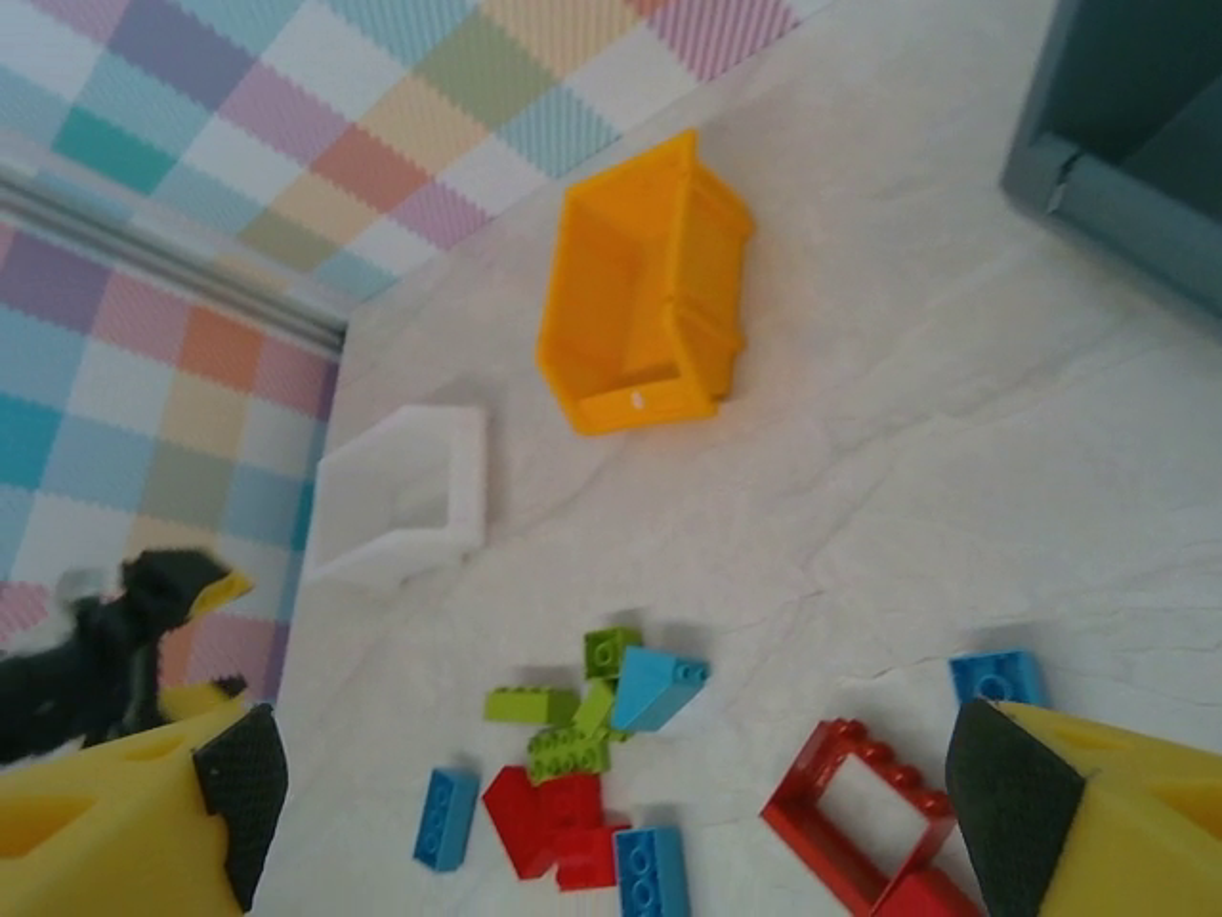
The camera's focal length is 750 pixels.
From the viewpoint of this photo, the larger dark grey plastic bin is 351mm away.
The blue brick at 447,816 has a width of 36mm.
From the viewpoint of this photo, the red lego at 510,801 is 491mm away.
